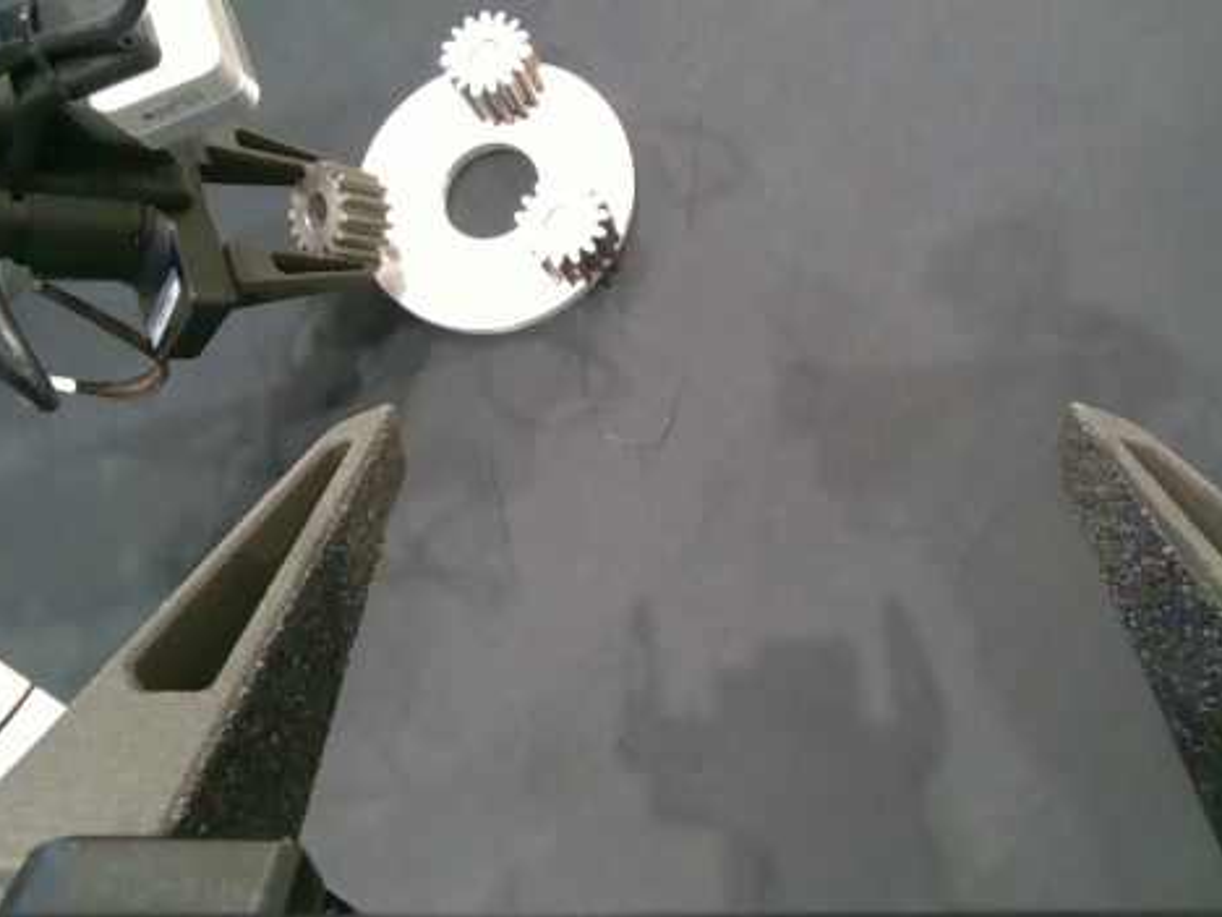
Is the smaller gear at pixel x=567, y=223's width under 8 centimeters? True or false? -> True.
